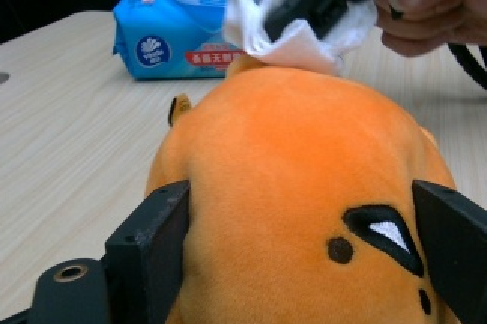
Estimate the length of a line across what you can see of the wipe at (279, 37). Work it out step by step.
Physical size ~ 6.1 cm
Edges: (224, 37), (366, 37)
Apparent size = 366 - 224 = 142 px
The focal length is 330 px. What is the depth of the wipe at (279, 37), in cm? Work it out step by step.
Distance = focal length * physical size / apparent size = 330 * 6.1 / 142 = 14.2 cm
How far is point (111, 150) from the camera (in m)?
0.253
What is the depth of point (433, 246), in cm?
7.9
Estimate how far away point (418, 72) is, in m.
0.324
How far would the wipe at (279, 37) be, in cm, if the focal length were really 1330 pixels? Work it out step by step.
Distance = focal length * physical size / apparent size = 1330 * 6.1 / 142 = 57.1 cm
